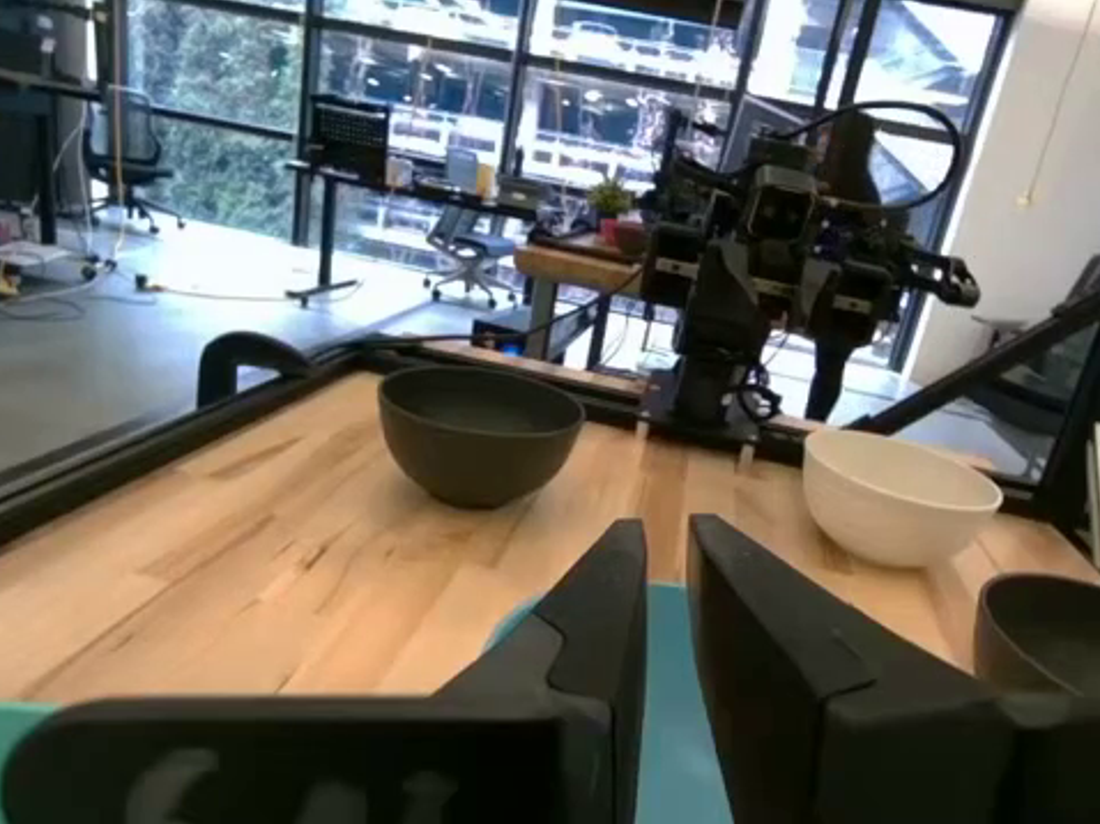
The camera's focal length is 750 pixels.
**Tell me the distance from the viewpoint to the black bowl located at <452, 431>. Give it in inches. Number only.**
18.9

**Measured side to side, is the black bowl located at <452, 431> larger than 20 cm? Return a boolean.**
False

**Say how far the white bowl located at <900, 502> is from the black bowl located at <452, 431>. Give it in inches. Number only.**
12.2

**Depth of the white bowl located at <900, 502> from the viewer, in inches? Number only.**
20.3

